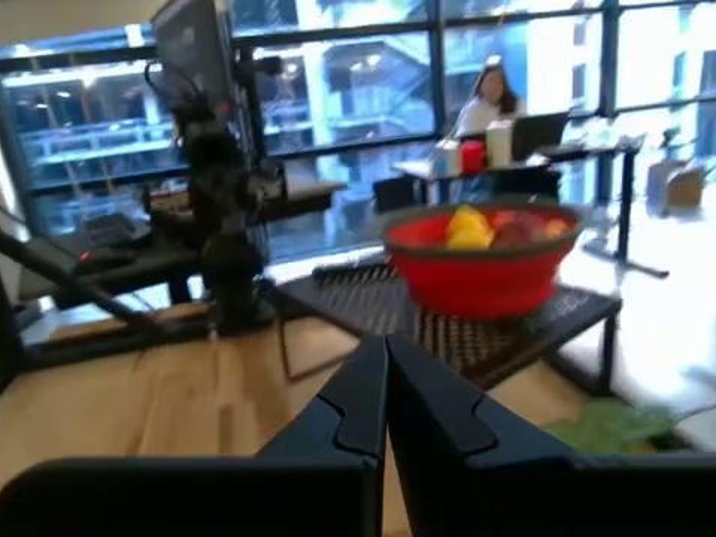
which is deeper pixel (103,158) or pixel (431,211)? Pixel (103,158).
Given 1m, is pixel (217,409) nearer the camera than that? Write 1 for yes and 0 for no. 1
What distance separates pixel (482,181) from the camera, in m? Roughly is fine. About 2.8m.
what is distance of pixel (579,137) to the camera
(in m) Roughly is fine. About 3.0m.
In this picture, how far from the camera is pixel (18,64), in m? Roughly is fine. About 3.2m.
